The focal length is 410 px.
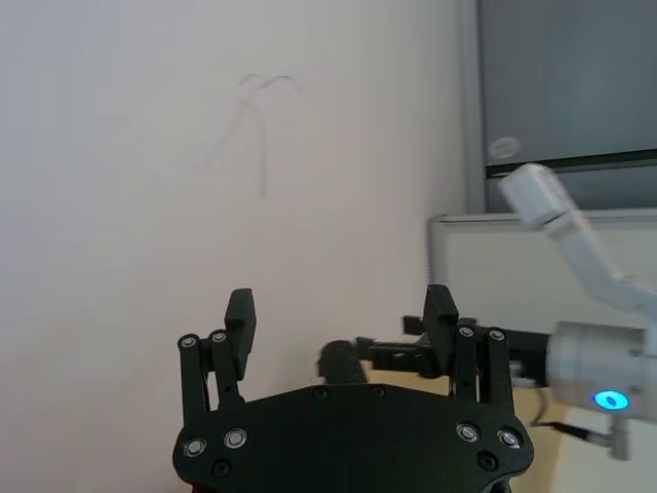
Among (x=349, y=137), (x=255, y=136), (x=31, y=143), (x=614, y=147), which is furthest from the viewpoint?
(x=614, y=147)

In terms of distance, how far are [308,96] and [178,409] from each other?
1.151ft

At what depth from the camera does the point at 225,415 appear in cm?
11.9

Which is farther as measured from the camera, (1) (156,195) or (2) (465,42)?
(2) (465,42)

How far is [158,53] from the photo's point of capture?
1.023 feet

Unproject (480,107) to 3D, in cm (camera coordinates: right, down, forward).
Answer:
(33.8, -31.0, 88.4)

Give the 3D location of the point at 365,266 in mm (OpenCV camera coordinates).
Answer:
(56, 27, 586)

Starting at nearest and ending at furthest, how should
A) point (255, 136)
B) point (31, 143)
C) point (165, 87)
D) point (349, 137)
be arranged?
1. point (31, 143)
2. point (165, 87)
3. point (255, 136)
4. point (349, 137)

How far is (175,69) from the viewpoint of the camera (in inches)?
12.74

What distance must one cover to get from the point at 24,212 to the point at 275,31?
0.929 feet

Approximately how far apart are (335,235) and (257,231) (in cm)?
13.3

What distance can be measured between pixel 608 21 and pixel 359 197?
63.6 cm

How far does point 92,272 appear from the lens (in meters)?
0.300

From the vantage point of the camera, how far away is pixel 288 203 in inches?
17.55

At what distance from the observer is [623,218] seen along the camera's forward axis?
58.5 centimetres

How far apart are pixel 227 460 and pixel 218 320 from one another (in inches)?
12.08

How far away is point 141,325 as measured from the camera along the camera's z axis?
341 mm

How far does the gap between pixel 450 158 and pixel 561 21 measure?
345mm

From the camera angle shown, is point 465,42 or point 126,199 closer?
point 126,199

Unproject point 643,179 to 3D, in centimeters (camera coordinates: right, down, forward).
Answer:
(60.8, -13.3, 77.0)

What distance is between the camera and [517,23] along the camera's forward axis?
835 mm

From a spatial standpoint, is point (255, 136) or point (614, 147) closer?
point (255, 136)

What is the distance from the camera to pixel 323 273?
511 mm
